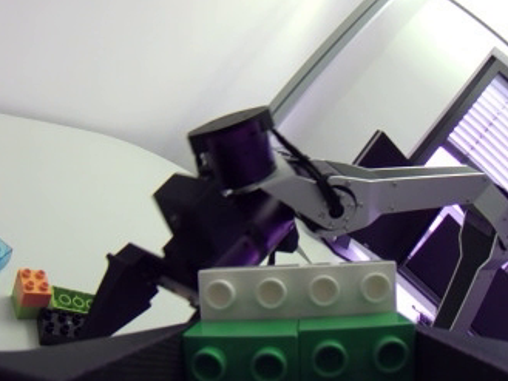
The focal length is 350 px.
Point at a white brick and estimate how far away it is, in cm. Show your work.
Location: (301, 287)
Opposite edges: (200, 296), (396, 287)
Apparent size = √((396 - 200)² + (296 - 287)²) = 196 px
Actual size ≈ 6.5 cm
Depth = focal length × actual size / apparent size = 350 × 6.5 / 196 = 11.6 cm
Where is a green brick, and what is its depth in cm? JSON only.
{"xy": [300, 378], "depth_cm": 9.7}
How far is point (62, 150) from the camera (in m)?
0.568
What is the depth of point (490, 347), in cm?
6.9
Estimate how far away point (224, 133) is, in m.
0.240
